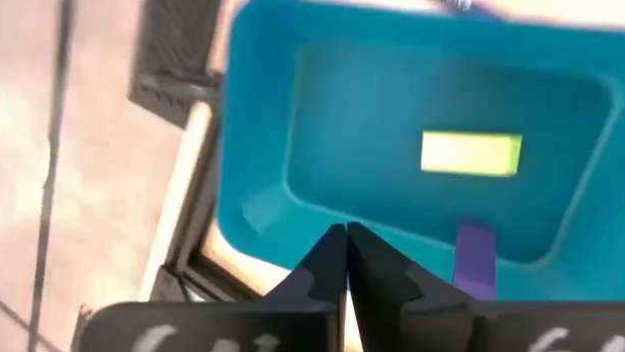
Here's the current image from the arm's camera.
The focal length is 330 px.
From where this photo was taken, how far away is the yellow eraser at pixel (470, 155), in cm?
17.7
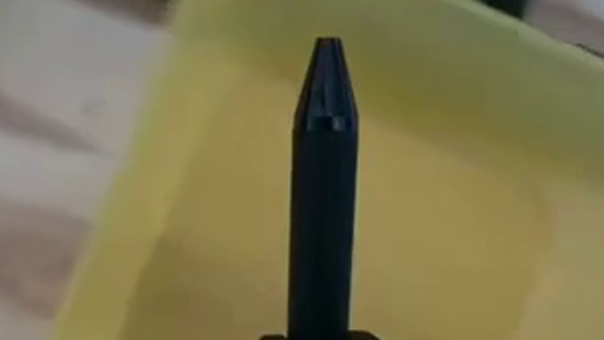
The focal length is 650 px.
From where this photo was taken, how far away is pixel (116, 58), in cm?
18.3
